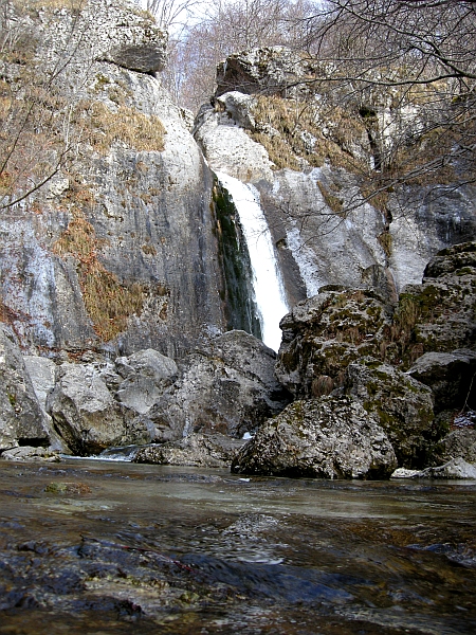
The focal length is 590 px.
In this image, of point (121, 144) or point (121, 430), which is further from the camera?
point (121, 144)

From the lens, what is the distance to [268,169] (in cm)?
2230

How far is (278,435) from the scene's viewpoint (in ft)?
20.9

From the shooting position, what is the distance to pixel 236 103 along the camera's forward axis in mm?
24250

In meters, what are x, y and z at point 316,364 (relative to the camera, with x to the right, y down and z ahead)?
(1.28, 0.76, 9.55)

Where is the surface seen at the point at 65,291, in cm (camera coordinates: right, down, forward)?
(-447, -67, 1523)

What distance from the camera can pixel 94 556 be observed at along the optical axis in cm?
193

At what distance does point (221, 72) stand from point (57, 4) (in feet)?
24.6

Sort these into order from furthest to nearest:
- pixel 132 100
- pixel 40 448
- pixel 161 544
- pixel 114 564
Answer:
pixel 132 100, pixel 40 448, pixel 161 544, pixel 114 564

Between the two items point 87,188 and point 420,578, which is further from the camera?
point 87,188

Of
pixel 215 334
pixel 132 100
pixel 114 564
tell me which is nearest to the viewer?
pixel 114 564

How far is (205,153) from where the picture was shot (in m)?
23.2

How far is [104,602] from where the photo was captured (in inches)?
63.1

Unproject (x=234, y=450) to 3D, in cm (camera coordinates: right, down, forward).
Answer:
(-5, 176, 779)

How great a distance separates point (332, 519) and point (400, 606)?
1411 millimetres

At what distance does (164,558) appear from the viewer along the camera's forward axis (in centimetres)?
200

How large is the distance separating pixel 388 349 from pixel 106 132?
1283cm

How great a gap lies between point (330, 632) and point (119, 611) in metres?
0.55

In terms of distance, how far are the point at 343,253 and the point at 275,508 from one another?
17775 mm

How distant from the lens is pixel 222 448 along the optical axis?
7.80m

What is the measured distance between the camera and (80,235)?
643 inches

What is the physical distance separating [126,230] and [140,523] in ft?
50.3

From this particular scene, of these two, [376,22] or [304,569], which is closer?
[304,569]
